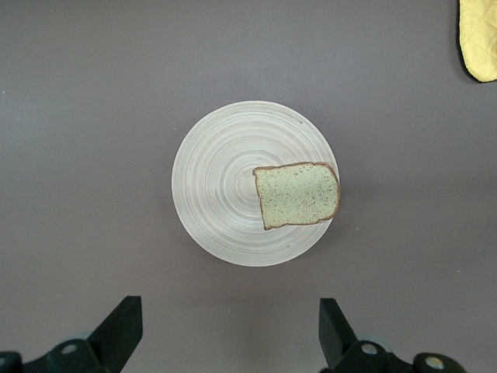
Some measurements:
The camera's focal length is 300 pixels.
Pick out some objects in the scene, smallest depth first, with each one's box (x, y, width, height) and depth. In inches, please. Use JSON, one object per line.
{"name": "bread slice", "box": [252, 162, 88, 68], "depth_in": 20.5}
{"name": "round white plate", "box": [172, 101, 167, 166], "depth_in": 22.3}

